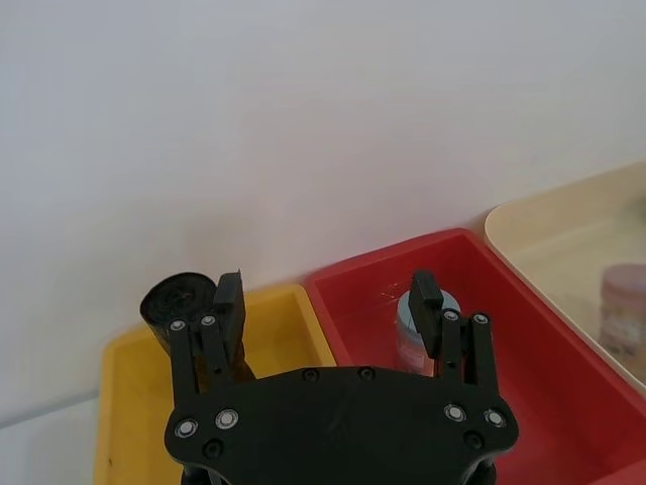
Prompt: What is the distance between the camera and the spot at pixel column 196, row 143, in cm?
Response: 28.4 cm.

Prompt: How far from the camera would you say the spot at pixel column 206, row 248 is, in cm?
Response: 33.9 cm.

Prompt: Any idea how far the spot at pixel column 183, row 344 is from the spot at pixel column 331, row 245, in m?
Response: 0.259 m.

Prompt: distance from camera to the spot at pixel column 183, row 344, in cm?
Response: 13.2 cm.

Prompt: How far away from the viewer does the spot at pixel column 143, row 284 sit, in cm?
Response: 34.2 cm.

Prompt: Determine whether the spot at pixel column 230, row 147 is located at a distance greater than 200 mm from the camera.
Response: Yes.

